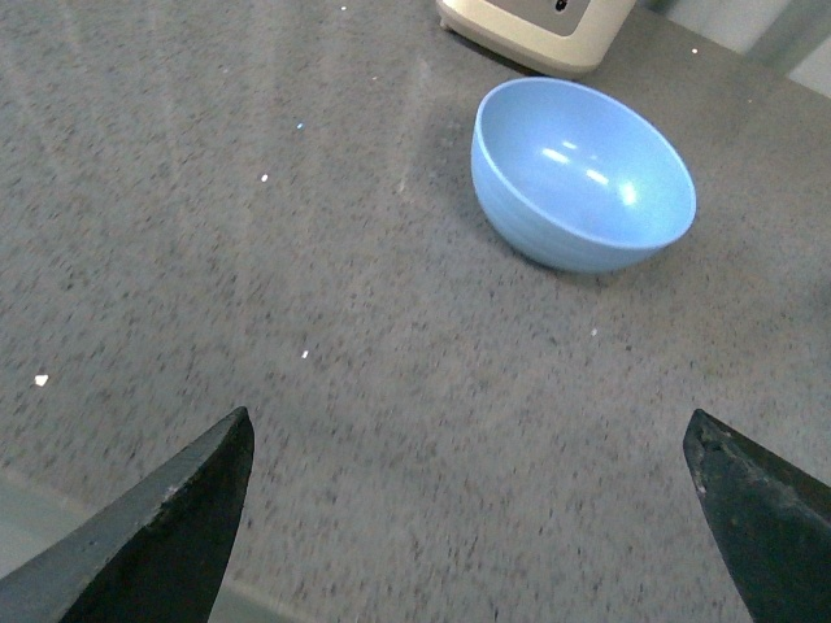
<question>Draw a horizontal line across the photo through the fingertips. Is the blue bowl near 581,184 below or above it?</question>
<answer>Above</answer>
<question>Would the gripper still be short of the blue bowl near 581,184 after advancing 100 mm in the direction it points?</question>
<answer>Yes</answer>
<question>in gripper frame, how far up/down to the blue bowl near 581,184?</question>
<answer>27 mm down</answer>
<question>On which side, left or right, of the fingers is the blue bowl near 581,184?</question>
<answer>right</answer>
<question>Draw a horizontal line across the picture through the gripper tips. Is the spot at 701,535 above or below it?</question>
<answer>Below</answer>
